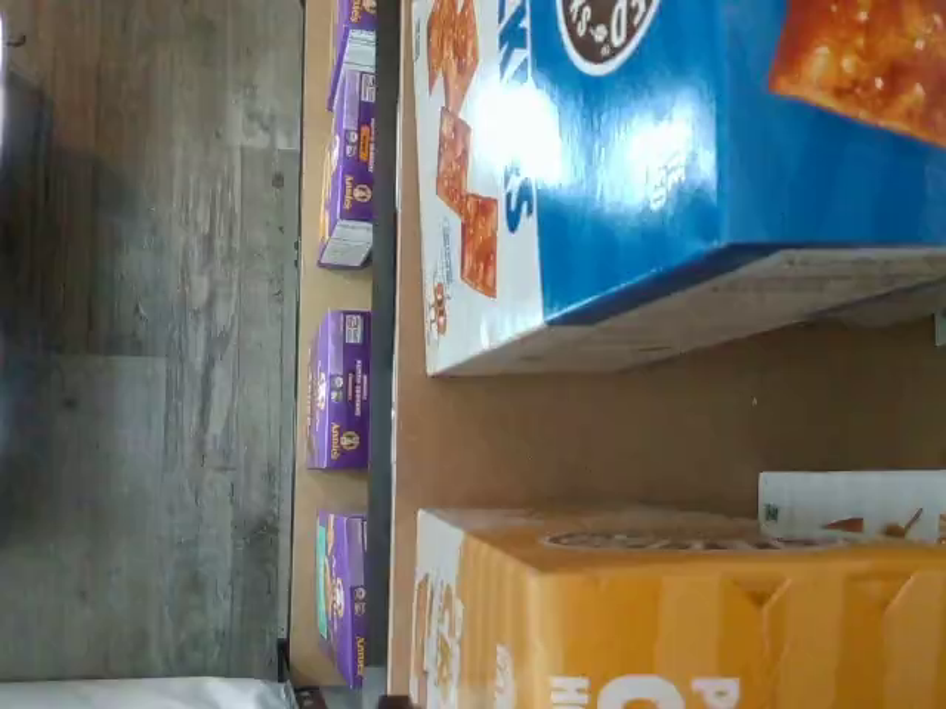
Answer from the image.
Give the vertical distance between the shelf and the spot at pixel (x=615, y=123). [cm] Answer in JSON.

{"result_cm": 17.6}

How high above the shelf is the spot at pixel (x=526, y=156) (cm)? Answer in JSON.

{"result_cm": 12.8}

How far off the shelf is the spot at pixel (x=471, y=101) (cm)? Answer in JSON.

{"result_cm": 8.5}

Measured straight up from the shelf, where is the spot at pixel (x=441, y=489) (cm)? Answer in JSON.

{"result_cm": 0.0}

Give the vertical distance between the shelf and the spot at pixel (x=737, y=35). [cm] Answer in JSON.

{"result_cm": 21.3}

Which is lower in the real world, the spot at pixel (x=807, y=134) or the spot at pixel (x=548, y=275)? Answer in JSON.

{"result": "spot at pixel (x=548, y=275)"}

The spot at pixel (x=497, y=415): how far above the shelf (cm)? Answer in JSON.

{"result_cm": 0.0}

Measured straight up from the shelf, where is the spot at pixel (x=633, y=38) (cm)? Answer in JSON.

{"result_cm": 18.3}

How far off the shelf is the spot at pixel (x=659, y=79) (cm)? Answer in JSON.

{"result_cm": 19.2}

